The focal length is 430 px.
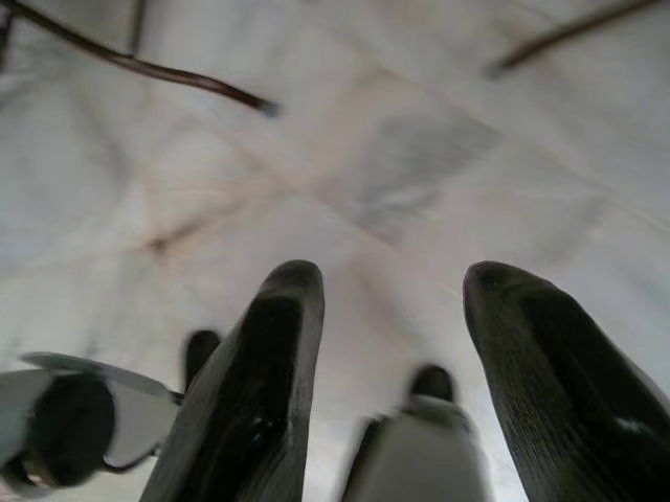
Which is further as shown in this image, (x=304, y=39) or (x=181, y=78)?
(x=304, y=39)

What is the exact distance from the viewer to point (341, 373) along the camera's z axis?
0.63 meters

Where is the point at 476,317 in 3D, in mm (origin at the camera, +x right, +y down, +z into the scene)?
(31, 15, 93)

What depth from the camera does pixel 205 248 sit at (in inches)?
28.71

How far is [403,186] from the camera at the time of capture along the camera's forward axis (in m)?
0.68

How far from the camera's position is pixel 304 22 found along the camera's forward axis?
811 millimetres

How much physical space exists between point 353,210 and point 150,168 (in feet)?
1.33

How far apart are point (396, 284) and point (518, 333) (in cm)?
57.7

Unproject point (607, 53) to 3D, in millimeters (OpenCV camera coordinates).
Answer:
(494, -356, 763)

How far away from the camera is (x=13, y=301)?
31.86 inches

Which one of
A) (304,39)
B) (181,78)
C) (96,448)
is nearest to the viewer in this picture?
(96,448)

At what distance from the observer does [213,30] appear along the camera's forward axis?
0.83 meters

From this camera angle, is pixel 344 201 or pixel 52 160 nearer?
pixel 344 201

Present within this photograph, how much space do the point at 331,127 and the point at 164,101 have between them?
33.5 centimetres

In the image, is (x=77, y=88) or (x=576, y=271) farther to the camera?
(x=77, y=88)

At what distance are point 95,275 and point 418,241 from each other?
23.09 inches

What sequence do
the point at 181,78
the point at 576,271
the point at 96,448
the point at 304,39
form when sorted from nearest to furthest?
the point at 96,448 → the point at 576,271 → the point at 181,78 → the point at 304,39

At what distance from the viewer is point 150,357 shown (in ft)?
2.31

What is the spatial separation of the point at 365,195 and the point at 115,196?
480mm

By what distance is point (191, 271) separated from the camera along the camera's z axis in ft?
2.38

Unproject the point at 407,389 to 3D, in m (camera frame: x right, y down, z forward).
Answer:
(0.104, 0.202, 0.609)

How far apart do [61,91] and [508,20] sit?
2.935 feet

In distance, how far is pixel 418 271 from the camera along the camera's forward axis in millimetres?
639
